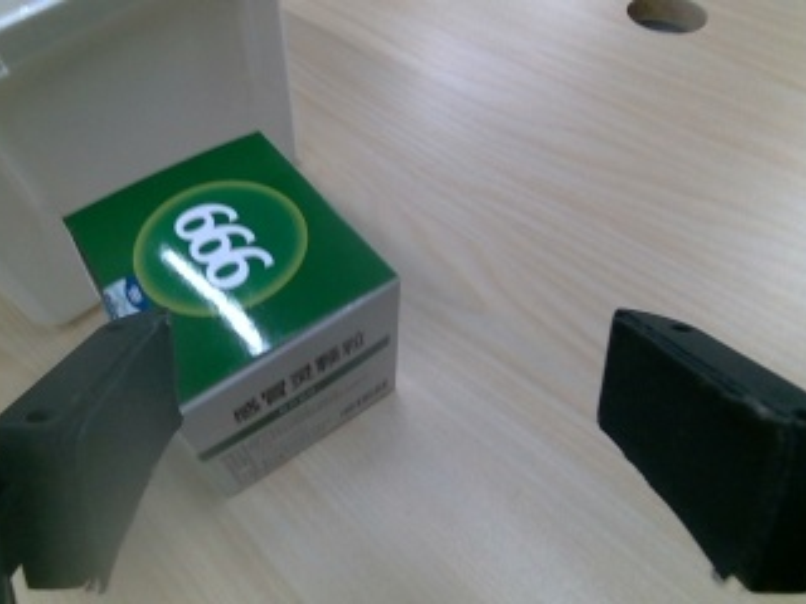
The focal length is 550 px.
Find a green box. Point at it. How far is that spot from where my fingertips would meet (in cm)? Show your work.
Where the fingertips would meet: at (382, 333), depth ≈ 11.2 cm
Green box: at (220, 242), depth ≈ 16.7 cm
Forward = object depth - fingertip depth = 16.7 - 11.2 = 5.5 cm
Right of the fingertips ≈ -4.5 cm
Down from the fingertips ≈ -2.4 cm
Straight-line distance = √(forward² + right² + down²) = √(5.5² + (-4.5)² + (-2.4)²) = 7.5 cm
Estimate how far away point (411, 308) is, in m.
0.238
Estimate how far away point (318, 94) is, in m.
0.328
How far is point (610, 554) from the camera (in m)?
0.178
